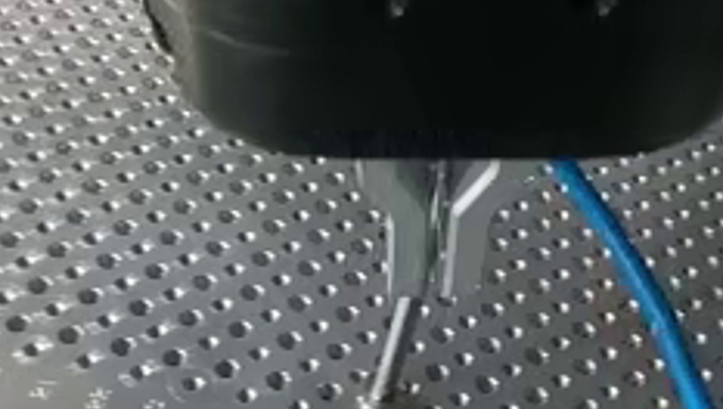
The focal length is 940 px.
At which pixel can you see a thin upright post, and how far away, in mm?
(392, 370), 335 mm

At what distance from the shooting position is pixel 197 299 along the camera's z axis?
378 mm

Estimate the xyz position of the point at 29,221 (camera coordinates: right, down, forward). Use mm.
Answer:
(-138, 7, 394)

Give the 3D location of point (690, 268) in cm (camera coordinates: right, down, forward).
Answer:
(15.3, 3.0, 43.8)

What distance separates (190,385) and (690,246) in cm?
24.6

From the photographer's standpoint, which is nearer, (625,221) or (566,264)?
(566,264)

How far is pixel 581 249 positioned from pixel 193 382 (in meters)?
0.190

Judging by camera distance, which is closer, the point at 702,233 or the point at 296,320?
the point at 296,320

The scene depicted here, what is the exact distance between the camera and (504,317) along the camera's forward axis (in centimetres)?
39.6

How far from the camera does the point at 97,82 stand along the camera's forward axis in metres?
0.467

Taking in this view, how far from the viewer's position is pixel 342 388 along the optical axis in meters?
0.357

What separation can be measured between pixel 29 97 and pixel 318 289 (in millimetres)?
177

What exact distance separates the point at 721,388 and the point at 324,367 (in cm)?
16.5

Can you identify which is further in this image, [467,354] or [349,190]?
[349,190]

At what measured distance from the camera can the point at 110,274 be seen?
1.245 ft

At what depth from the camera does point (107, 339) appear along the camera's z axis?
0.356m

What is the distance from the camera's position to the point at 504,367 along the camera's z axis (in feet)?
1.242

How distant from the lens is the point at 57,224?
396 mm

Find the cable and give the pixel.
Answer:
[656, 329]
